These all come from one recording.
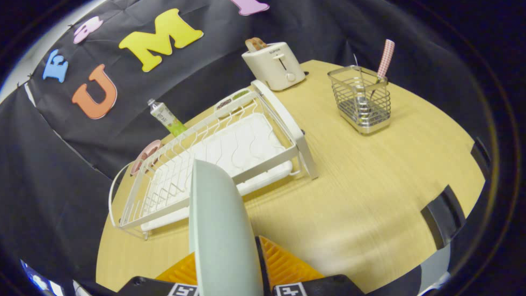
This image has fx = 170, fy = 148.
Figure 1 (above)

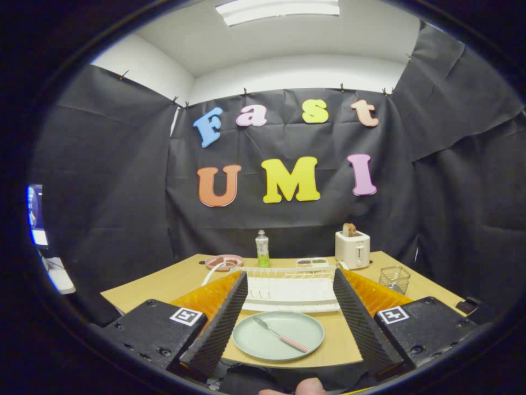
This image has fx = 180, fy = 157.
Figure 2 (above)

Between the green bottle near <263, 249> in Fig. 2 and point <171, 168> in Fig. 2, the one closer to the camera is the green bottle near <263, 249> in Fig. 2.
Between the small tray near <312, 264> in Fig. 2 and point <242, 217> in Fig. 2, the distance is 53 cm.
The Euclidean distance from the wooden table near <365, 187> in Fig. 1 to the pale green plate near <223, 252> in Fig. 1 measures 21 cm.
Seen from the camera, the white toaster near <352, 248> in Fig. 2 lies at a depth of 64 cm.
